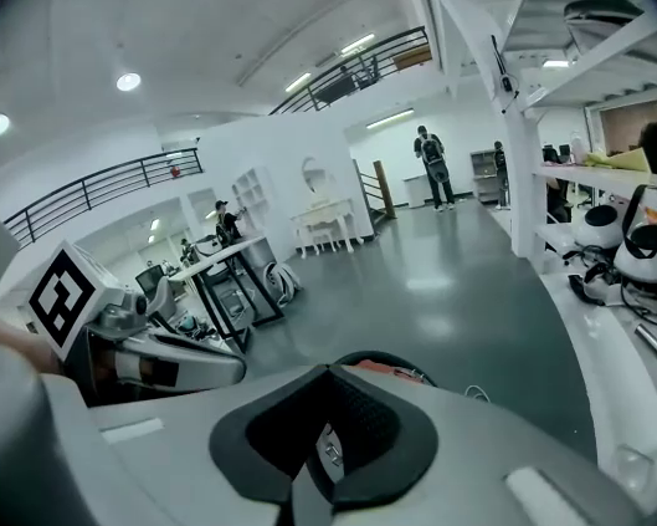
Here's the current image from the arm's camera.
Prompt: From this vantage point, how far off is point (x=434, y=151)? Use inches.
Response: The camera is 119.3 inches from point (x=434, y=151).

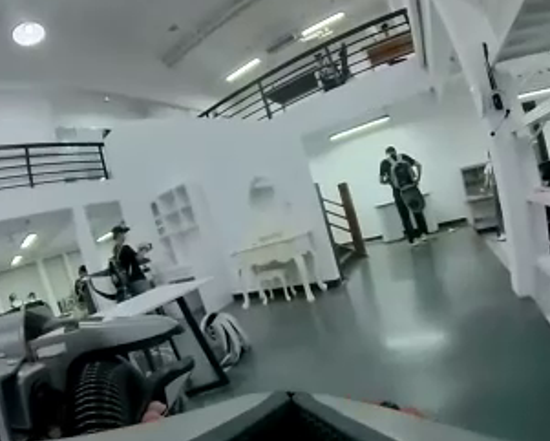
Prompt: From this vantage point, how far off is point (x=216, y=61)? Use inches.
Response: The camera is 295.4 inches from point (x=216, y=61).

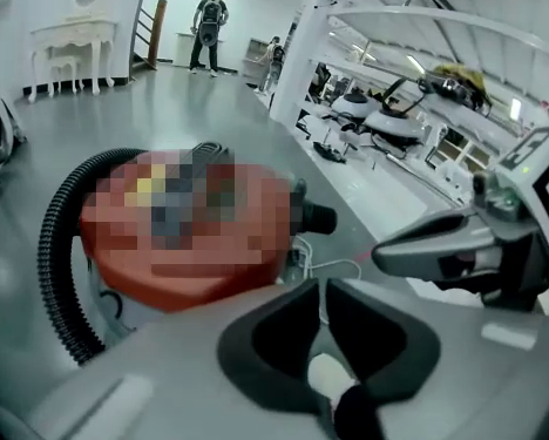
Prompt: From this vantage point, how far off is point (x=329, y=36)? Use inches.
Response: The camera is 40.3 inches from point (x=329, y=36).

